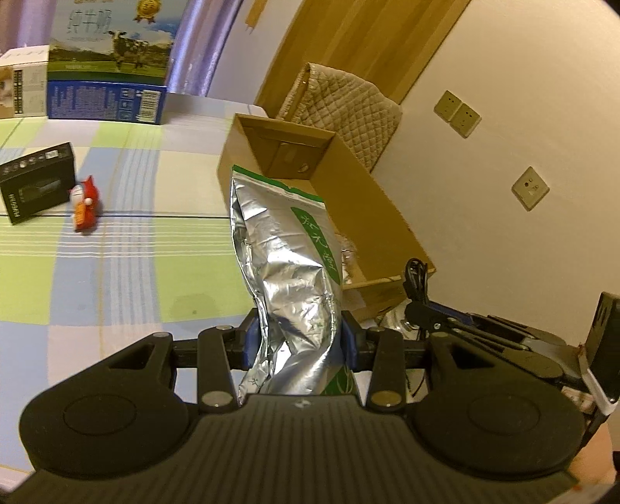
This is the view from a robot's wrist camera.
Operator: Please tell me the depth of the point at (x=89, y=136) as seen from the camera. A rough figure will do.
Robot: 17 in
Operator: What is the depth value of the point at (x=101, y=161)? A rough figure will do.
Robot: 16 in
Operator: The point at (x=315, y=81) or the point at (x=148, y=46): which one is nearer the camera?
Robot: the point at (x=148, y=46)
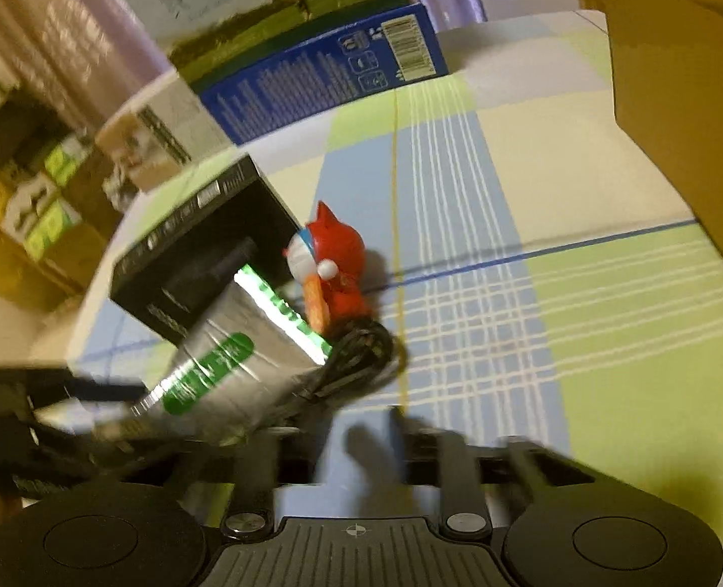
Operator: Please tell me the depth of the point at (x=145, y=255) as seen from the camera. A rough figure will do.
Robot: 8 in
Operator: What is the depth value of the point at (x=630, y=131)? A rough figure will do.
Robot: 8 in
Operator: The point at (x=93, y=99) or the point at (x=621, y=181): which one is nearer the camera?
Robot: the point at (x=621, y=181)
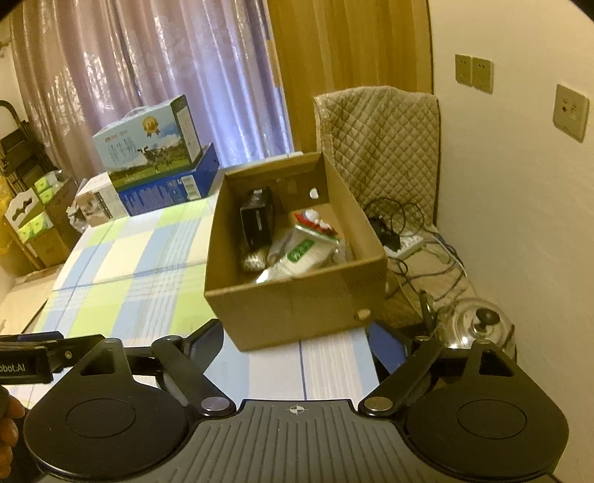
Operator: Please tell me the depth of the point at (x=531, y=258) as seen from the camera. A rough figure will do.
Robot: 19 in
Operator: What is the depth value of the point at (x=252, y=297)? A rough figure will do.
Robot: 12 in
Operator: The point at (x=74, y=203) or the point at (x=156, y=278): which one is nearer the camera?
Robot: the point at (x=156, y=278)
